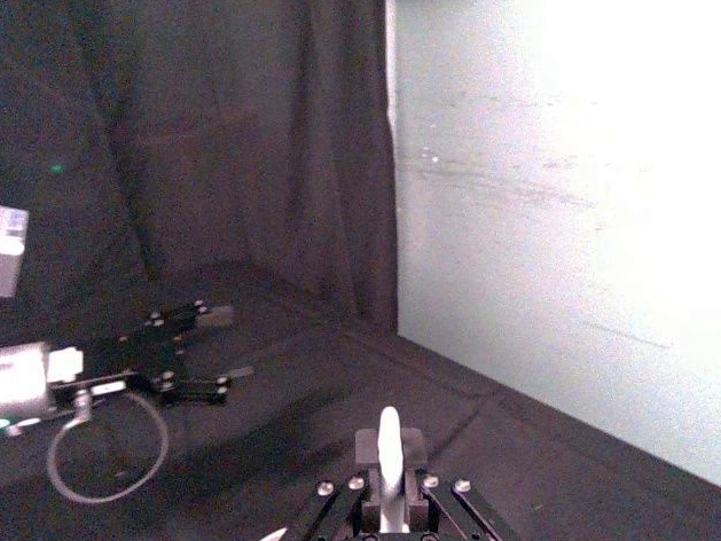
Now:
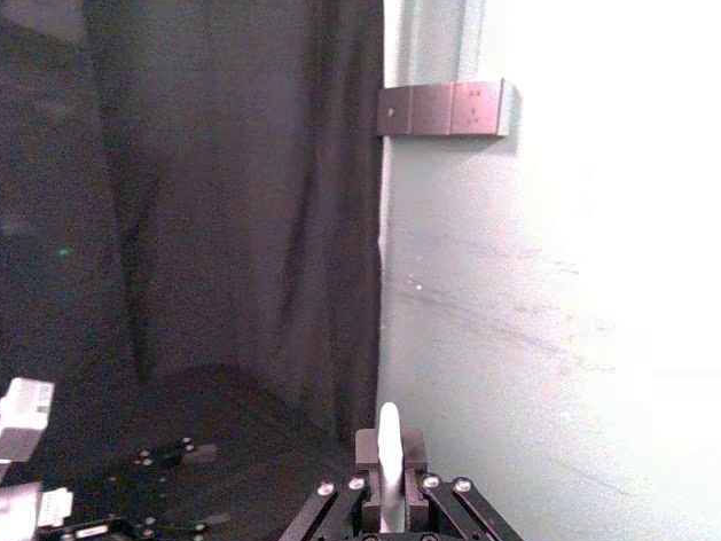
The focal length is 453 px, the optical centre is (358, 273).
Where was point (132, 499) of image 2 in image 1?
[143, 354]
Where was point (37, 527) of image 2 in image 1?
[48, 383]
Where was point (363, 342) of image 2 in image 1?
[379, 225]
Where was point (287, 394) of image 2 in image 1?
[304, 287]
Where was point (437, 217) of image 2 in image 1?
[451, 73]
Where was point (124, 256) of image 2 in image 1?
[113, 141]
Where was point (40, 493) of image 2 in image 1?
[46, 351]
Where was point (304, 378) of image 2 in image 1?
[320, 269]
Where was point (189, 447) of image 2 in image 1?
[202, 309]
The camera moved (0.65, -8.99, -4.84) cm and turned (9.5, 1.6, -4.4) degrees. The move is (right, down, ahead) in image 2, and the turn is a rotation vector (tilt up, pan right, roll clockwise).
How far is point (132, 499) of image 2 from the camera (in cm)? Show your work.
In image 1: (143, 354)
Lens distortion: small
With the camera's turn undone = (143, 354) rotated by (-9.5, -1.6, 4.4) degrees = (109, 418)
Shift in y = 418 - 499 = -81 px
Pixels from centre = 418 - 273 = 145 px
Depth = (focal length × move down - pixels from centre × move ahead) / shift = (453 × (-8.99) - 145 × (-4.84)) / (-81) = (-4072.47 - (-701.8)) / (-81) = -3370.67 / (-81) = 41.6 cm
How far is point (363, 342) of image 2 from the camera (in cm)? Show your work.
In image 1: (379, 225)
Lens distortion: small
With the camera's turn undone = (379, 225) rotated by (-9.5, -1.6, 4.4) degrees = (367, 302)
Shift in y = 302 - 342 = -40 px
Pixels from centre = 302 - 273 = 29 px
Depth = (focal length × move down - pixels from centre × move ahead) / shift = (453 × (-8.99) - 29 × (-4.84)) / (-40) = (-4072.47 - (-140.36)) / (-40) = -3932.11 / (-40) = 98.3 cm
